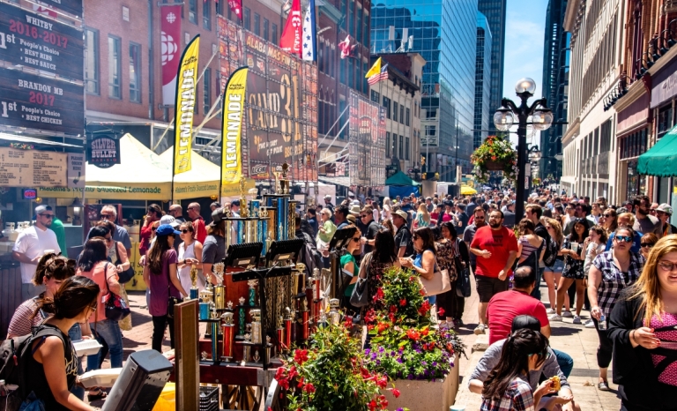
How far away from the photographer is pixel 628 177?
995 inches

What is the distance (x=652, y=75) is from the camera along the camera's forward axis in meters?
19.1

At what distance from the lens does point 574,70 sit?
64.1 metres

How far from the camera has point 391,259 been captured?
8.07m

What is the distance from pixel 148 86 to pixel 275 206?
18.6 metres

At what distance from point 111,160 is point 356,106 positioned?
16.7m

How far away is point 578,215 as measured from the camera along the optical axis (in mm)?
14070

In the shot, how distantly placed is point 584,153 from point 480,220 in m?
36.9

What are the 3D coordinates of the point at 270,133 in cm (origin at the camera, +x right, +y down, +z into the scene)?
(-191, -201, 1803)

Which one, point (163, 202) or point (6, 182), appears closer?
point (6, 182)

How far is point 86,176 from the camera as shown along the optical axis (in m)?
15.0

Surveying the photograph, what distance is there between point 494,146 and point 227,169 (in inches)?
449

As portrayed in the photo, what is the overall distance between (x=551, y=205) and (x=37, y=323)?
74.7ft

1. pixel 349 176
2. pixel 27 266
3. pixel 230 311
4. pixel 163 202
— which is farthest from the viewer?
pixel 349 176

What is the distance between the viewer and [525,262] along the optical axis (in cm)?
1009

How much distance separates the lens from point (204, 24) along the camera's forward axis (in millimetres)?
26344

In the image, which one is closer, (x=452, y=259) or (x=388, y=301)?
(x=388, y=301)

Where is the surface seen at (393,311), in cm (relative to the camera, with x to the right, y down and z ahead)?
(55, 106, 643)

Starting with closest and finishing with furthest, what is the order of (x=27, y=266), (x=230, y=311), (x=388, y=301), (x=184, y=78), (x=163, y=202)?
1. (x=230, y=311)
2. (x=388, y=301)
3. (x=27, y=266)
4. (x=184, y=78)
5. (x=163, y=202)

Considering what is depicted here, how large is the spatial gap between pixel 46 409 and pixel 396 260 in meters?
4.98

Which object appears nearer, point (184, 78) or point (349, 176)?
point (184, 78)

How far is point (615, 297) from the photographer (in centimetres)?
649

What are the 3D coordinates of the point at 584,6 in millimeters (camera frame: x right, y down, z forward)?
(19790, -15967, 51750)
